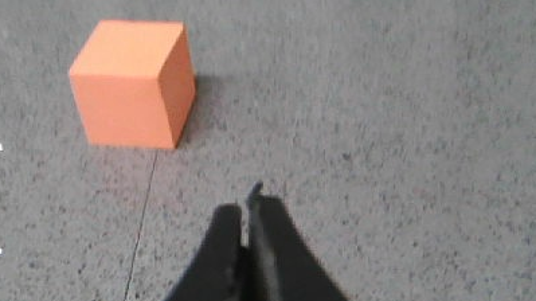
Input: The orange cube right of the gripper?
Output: no
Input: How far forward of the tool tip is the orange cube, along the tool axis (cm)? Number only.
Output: 28.3
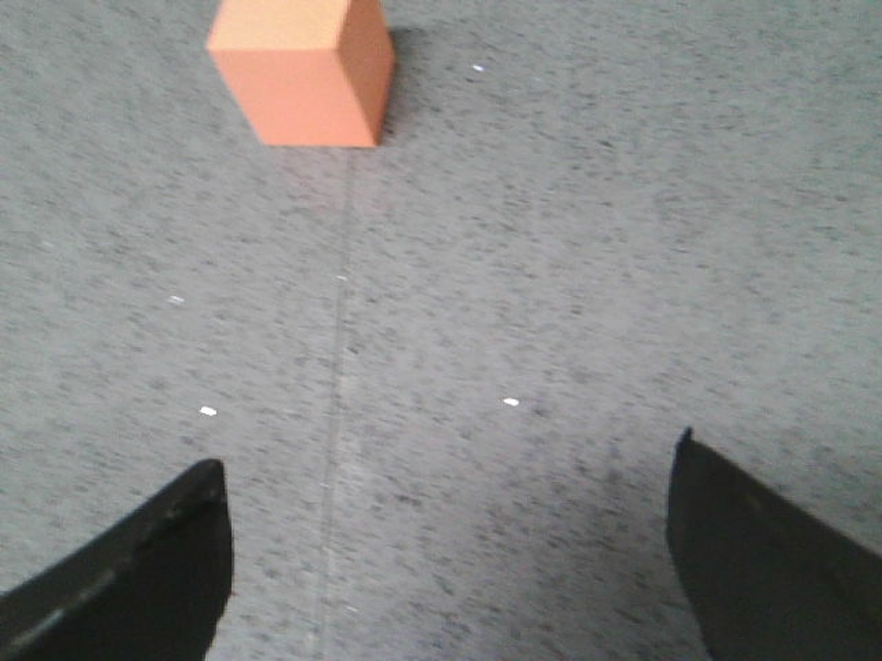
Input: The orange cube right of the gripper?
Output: no
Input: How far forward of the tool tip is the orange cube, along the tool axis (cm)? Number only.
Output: 21.1
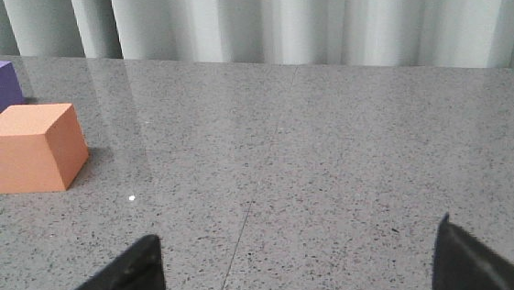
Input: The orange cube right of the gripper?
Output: no
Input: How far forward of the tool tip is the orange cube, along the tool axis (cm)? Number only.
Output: 26.9
